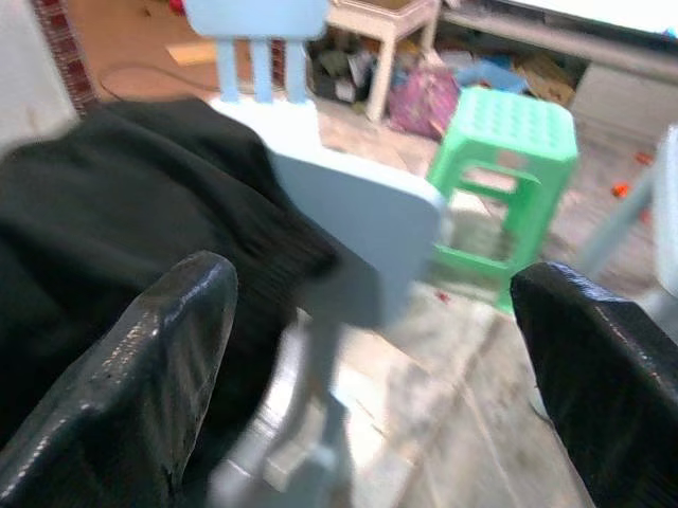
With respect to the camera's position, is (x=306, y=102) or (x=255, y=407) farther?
(x=306, y=102)

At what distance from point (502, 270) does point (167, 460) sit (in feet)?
3.33

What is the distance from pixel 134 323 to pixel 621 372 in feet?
0.25

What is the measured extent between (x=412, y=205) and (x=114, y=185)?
9.15 inches

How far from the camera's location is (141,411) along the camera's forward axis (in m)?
0.06

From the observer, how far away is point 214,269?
0.09 m

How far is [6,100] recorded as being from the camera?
0.94 meters

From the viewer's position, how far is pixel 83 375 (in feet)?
0.19

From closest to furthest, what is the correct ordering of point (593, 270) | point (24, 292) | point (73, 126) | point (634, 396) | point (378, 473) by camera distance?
point (634, 396) < point (24, 292) < point (73, 126) < point (378, 473) < point (593, 270)

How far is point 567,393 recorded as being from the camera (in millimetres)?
80

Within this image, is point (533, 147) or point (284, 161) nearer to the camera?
point (284, 161)

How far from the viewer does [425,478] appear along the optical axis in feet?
2.64

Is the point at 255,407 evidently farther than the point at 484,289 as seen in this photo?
No

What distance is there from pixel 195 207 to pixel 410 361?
29.65 inches

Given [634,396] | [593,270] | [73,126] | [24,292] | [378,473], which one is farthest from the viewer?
[593,270]

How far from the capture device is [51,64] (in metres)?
0.97

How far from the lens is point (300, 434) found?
0.30 metres

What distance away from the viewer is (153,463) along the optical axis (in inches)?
2.56

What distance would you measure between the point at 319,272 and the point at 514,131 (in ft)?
2.38

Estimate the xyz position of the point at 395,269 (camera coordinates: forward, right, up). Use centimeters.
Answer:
(40.2, 5.2, -1.7)

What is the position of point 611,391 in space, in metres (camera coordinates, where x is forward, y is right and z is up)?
(0.068, 0.043, -0.022)

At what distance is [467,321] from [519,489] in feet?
1.21

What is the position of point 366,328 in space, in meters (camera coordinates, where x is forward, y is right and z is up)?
(0.451, 0.027, -0.081)
